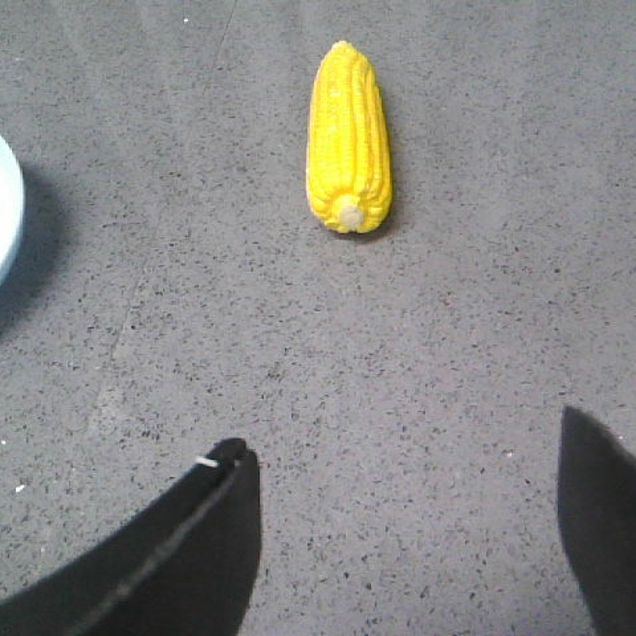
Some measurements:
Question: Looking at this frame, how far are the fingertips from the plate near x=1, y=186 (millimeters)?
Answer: Approximately 391 millimeters

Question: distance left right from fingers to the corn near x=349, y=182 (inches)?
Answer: Left: 1.3 inches

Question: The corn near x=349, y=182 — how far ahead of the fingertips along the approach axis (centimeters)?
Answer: Approximately 26.0 centimeters

